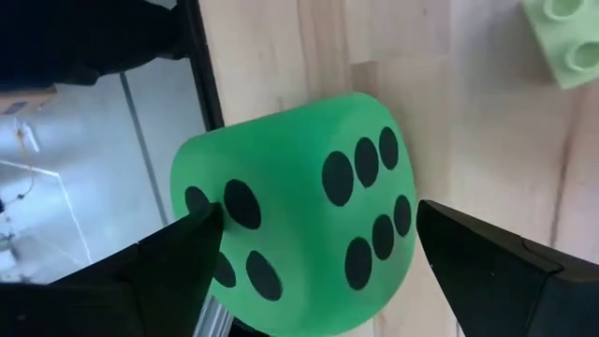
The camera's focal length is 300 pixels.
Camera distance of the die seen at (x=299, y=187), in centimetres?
9.1
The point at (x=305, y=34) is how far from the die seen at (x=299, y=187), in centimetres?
9.8
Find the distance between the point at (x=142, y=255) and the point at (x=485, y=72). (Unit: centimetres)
13.2
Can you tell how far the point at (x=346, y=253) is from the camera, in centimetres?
9.9
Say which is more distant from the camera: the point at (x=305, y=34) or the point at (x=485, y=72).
point at (x=305, y=34)
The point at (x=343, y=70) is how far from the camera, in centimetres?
15.0
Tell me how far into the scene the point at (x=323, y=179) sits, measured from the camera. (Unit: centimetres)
9.2
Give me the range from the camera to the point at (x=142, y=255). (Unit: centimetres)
6.8
